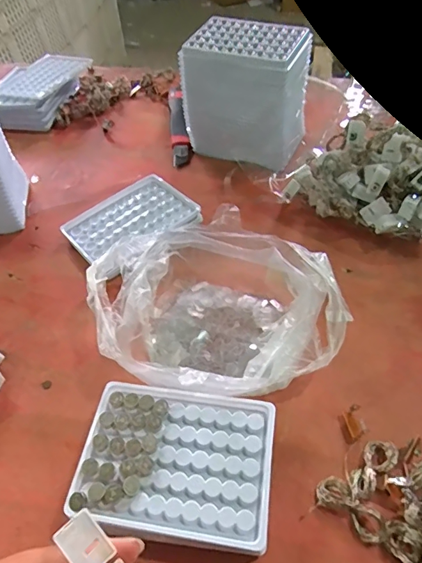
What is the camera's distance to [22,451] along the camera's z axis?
333 millimetres

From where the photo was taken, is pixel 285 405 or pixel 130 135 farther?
pixel 130 135

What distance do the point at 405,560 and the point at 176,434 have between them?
0.165 m

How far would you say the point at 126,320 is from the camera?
1.147 feet

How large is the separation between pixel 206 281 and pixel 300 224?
13.2 cm

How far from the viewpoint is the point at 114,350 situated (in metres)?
0.332

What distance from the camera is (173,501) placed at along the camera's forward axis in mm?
279

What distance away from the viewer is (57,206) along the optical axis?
53.1cm

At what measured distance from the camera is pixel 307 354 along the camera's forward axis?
336 millimetres

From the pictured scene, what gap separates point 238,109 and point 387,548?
437 mm

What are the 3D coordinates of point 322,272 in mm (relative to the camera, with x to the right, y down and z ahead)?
(93, -8, 356)

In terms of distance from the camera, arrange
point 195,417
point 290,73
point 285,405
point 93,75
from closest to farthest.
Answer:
1. point 195,417
2. point 285,405
3. point 290,73
4. point 93,75

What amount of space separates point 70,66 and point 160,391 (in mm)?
572

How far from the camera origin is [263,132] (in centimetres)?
50.0

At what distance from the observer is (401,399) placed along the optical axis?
348 millimetres

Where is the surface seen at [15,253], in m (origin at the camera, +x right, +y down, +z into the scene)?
(-0.217, -0.031, 0.474)

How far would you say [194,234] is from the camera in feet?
1.314

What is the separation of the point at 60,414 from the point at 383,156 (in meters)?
0.399

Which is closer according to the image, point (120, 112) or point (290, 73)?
point (290, 73)

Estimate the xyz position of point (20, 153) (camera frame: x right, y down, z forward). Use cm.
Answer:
(-26.5, -17.8, 59.6)

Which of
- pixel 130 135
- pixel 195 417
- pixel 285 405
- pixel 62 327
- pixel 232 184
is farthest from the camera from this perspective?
pixel 130 135

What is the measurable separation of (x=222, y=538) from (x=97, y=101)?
1.961ft

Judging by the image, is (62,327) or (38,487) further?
(62,327)
